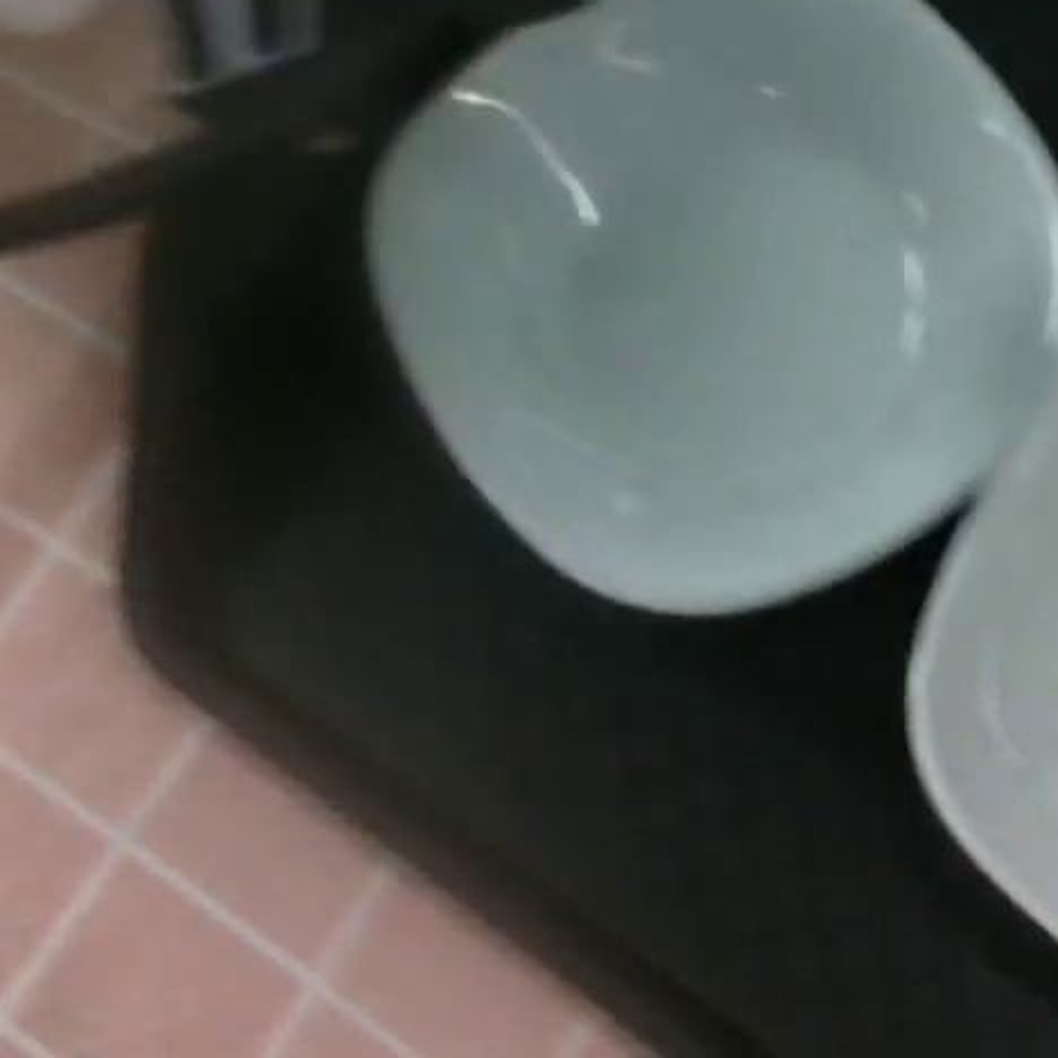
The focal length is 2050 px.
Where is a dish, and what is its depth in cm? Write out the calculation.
Location: (724, 224)
Endpoints: (458, 461), (1000, 88)
Size in the image = sqrt((1000 - 458)^2 + (461 - 88)^2) = 658 px
Real size ≈ 12.7 cm
Distance from the camera = focal length * real size / size in the image = 2050 * 12.7 / 658 = 39.6 cm
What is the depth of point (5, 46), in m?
0.457
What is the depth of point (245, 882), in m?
0.390
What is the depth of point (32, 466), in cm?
42.4
